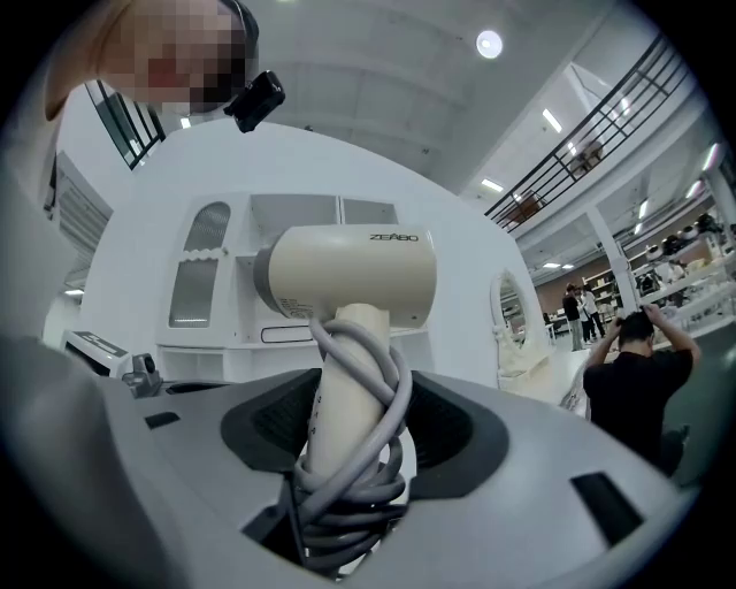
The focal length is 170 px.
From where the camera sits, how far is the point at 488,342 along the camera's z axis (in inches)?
39.11

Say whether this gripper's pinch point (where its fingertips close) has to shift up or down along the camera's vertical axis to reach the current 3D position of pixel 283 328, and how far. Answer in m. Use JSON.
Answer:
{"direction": "down", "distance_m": 0.061}

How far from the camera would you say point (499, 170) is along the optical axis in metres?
3.148

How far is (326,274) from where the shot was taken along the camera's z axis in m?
0.095

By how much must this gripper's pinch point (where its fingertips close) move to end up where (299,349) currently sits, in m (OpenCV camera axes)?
(-0.290, 0.198, 0.599)

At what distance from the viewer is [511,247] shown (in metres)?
1.477

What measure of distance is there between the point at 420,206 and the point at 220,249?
126.7 cm

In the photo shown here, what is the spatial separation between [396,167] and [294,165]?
0.852m

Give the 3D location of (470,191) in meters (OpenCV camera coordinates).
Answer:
(2.713, -2.635, 3.823)

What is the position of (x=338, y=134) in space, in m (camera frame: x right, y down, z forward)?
(-0.674, -3.625, 3.163)

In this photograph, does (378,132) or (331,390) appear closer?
(331,390)

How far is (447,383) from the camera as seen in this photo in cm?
7.1

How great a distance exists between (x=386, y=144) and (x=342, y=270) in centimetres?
501.1

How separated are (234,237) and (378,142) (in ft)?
15.027

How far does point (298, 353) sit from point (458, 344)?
85.5 centimetres

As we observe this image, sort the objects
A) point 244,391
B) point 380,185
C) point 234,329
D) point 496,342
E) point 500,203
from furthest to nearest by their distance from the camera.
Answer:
point 500,203 → point 380,185 → point 496,342 → point 234,329 → point 244,391

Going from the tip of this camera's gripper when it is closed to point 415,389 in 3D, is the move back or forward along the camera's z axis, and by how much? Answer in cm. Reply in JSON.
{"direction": "back", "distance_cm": 3.0}

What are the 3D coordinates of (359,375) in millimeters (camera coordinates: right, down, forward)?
(-4, 39, 76)

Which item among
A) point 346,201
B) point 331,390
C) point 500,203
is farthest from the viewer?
point 500,203

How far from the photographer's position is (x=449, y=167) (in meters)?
3.727

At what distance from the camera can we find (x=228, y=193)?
0.574m

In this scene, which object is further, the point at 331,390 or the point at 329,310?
the point at 329,310

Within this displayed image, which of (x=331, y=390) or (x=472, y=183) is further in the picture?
(x=472, y=183)

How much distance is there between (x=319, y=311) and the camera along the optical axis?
0.101 m

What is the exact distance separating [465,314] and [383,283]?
3.599 feet

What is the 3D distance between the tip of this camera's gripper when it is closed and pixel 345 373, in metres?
0.033

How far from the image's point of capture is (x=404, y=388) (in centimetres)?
7.6
